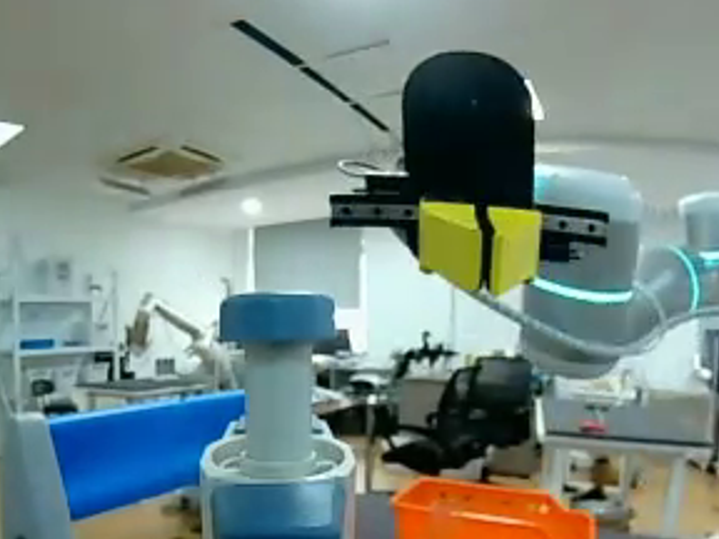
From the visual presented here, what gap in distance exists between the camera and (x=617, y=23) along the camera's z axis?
7.296 ft

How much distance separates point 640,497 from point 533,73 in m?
2.899

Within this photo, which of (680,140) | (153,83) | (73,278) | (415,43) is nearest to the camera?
(415,43)

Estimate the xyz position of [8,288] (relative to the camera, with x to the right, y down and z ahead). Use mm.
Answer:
(-3122, -5, 4067)

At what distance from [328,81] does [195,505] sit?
2.724 m

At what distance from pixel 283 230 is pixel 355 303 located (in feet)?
4.377

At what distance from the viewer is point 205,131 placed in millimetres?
3793

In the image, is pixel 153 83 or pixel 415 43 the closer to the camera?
pixel 415 43

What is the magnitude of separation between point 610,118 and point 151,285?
475.5cm

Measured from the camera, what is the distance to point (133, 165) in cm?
427.8

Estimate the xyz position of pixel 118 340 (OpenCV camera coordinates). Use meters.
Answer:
(-2.436, 0.650, 4.979)

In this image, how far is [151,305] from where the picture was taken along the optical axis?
2.868 m

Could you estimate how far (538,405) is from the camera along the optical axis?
2.610 metres

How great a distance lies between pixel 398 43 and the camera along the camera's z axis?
2.698 m

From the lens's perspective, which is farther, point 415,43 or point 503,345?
point 503,345

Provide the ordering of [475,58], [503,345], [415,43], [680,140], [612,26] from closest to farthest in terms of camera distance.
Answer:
[475,58]
[612,26]
[415,43]
[680,140]
[503,345]

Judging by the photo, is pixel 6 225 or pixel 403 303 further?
pixel 403 303

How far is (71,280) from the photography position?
459.6 centimetres

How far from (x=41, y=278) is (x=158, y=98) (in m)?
2.336

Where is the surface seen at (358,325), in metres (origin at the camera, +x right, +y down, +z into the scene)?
(-0.014, 0.652, 6.150)

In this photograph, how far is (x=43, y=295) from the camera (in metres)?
4.158

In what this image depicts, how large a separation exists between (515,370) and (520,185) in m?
3.529

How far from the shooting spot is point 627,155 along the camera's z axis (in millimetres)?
3732
